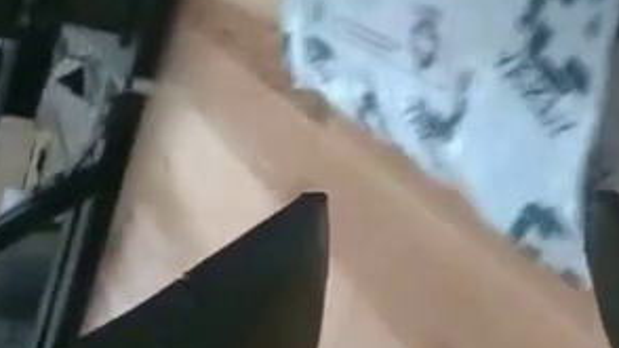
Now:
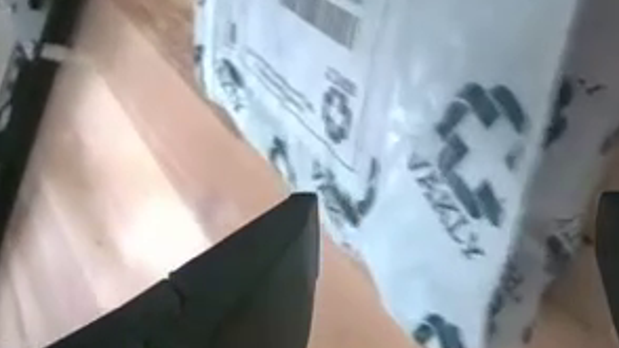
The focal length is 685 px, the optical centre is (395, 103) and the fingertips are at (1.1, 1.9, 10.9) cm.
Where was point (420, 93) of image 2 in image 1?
out of view
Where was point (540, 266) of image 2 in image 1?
out of view
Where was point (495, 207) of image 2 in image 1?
[583, 77]
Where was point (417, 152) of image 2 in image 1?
[505, 49]
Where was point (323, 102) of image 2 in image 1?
[411, 35]
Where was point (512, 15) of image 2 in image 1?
out of view
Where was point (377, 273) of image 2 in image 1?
[474, 180]
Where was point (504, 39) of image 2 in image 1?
out of view
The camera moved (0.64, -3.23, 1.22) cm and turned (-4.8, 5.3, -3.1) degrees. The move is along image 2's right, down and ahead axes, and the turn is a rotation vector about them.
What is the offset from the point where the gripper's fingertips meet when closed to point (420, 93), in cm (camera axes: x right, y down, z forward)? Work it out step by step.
Same point in image 1: out of view, so can't triangulate
Estimated depth ≈ 13.2 cm
Right of the camera = (x - centre x) · depth / focal length = (420 - 395) · 13.2 / 685 = 0.5 cm
Down from the camera = (y - centre y) · depth / focal length = (93 - 103) · 13.2 / 685 = -0.2 cm
From the fingertips = (right, down, depth) - fingertips = (0.5, -0.2, 13.2) - (1.1, 1.9, 10.9) = (-0.6, -2.1, 2.3) cm
Between the fingers? no
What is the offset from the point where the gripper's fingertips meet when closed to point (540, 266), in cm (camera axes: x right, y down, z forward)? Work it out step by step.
Same point in image 1: out of view, so can't triangulate
Estimated depth ≈ 12.1 cm
Right of the camera = (x - centre x) · depth / focal length = (540 - 395) · 12.1 / 685 = 2.6 cm
Down from the camera = (y - centre y) · depth / focal length = (266 - 103) · 12.1 / 685 = 2.9 cm
From the fingertips = (right, down, depth) - fingertips = (2.6, 2.9, 12.1) - (1.1, 1.9, 10.9) = (1.5, 1.0, 1.2) cm
Between the fingers? maybe
